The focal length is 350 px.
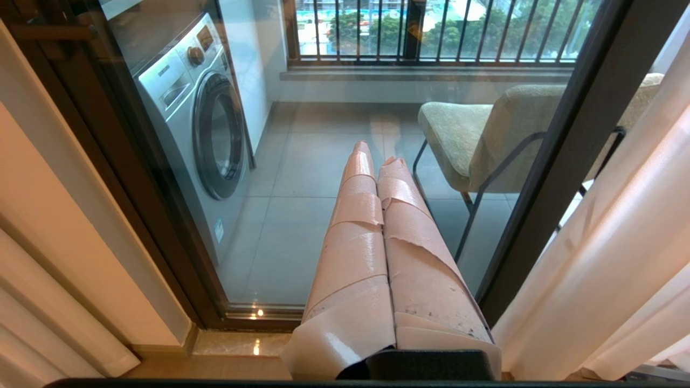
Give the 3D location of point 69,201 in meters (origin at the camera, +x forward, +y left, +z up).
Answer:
(0.684, 0.554, 0.001)

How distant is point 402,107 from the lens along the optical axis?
714mm

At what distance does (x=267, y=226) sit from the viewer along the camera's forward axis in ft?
3.134

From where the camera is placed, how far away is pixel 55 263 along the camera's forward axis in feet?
2.646

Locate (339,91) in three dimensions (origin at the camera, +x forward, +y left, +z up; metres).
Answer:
(0.686, 0.013, 0.217)

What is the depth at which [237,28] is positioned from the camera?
0.596 m

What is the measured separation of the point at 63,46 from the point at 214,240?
56.7 centimetres

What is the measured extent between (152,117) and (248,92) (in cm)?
20.5

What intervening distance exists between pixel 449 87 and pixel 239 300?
966 millimetres

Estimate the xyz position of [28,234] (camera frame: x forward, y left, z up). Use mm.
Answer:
(738, 688, -70)

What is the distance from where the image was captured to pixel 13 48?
548 mm

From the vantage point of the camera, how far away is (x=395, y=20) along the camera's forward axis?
59.4cm

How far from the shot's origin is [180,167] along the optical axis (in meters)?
0.791

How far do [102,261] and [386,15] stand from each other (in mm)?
825

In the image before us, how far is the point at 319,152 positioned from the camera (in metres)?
0.789

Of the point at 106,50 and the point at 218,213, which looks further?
the point at 218,213

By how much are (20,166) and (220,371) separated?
2.824 feet

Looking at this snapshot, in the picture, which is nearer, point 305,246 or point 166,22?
point 166,22

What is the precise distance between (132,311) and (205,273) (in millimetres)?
216

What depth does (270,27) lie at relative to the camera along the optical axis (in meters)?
0.597
